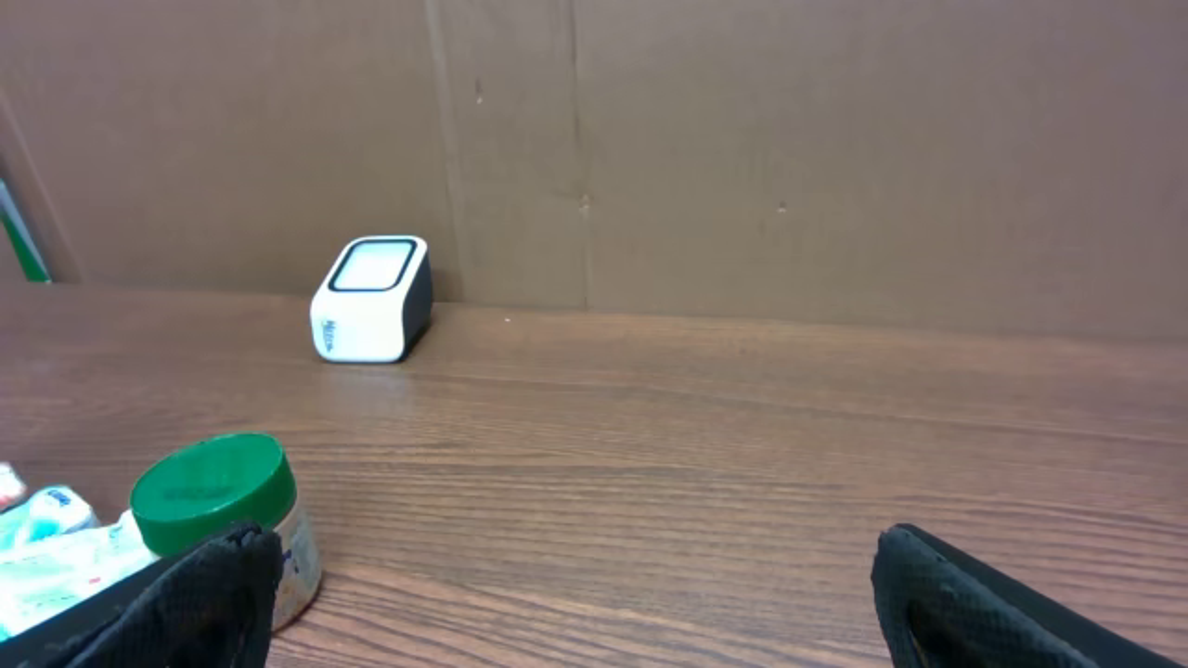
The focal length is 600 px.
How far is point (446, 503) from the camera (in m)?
0.384
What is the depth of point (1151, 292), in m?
0.520
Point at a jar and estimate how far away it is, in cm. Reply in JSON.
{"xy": [219, 483], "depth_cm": 27.8}
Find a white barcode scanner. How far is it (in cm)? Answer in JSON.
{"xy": [374, 299], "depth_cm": 54.9}
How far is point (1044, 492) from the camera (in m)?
0.368
